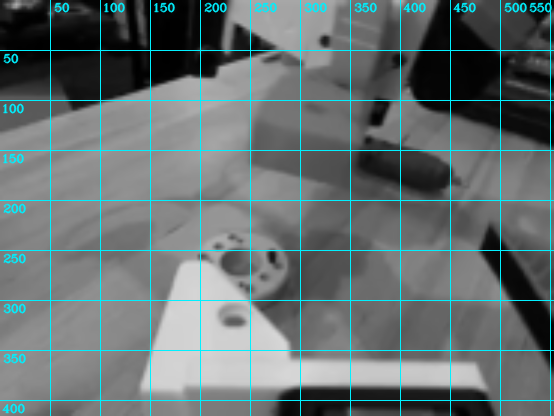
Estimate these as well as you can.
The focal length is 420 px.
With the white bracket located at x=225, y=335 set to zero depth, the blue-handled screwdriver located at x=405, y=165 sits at seventeen inches.
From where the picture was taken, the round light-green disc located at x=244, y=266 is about fifteen inches away.
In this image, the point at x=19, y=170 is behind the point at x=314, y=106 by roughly twelve inches.
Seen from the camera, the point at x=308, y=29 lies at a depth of eight inches.
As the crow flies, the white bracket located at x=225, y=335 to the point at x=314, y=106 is four inches.
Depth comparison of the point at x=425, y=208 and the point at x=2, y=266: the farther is the point at x=425, y=208.
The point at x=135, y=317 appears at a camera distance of thirteen inches.
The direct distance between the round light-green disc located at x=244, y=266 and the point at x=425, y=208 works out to nine inches.
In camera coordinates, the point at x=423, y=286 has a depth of fifteen inches.
